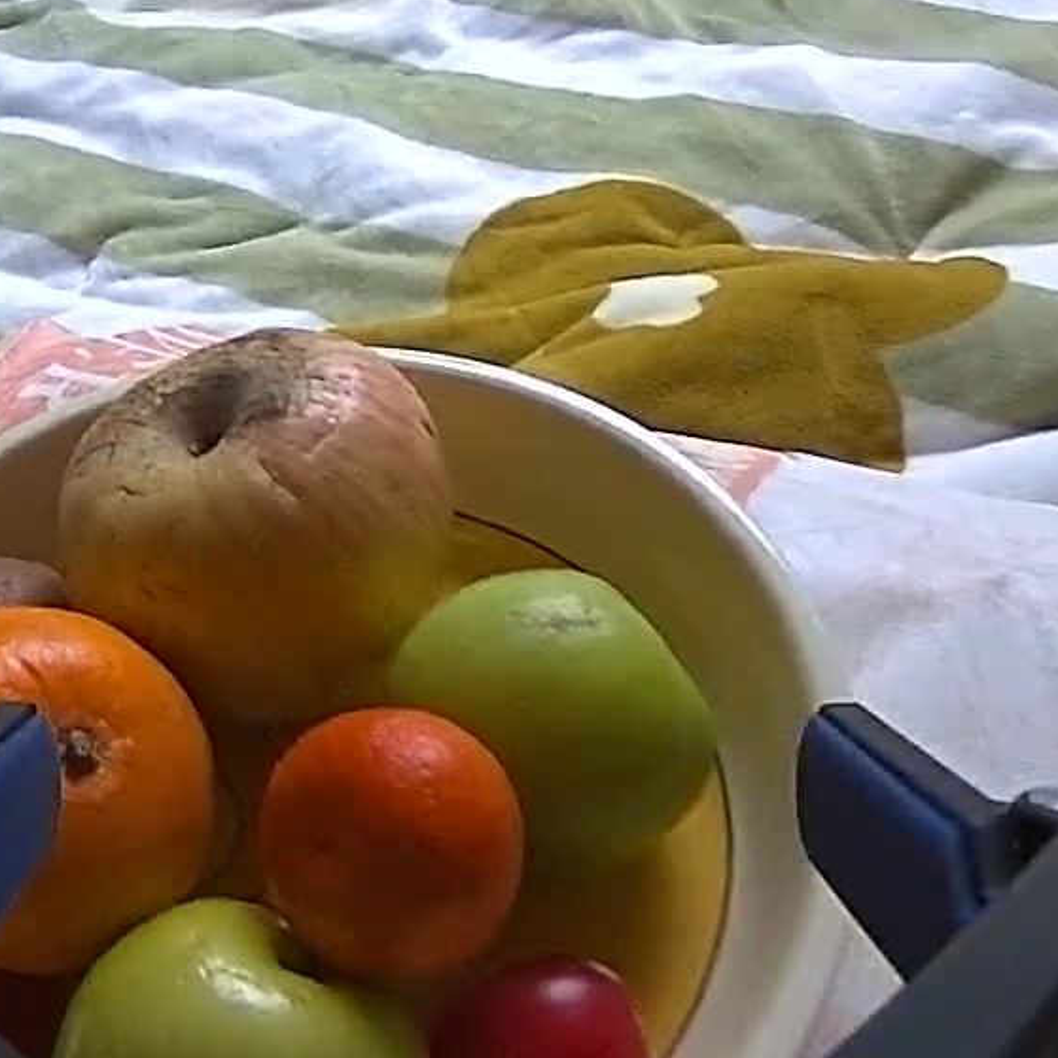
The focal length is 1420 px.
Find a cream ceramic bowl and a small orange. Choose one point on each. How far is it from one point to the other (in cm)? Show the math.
Cream ceramic bowl: pixel (551, 470), depth: about 27.4 cm
Small orange: pixel (394, 829), depth: about 18.3 cm
Difference in the image plane: about 5.2 cm
Depth difference = 27.4 - 18.3 = 9.1 cm
Distance = sqrt(difference in the image plane^2 + depth difference^2) = sqrt(5.2^2 + 9.1^2) = 10.5 cm
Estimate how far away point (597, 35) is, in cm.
79.0
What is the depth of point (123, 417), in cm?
25.0
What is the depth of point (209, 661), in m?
0.225
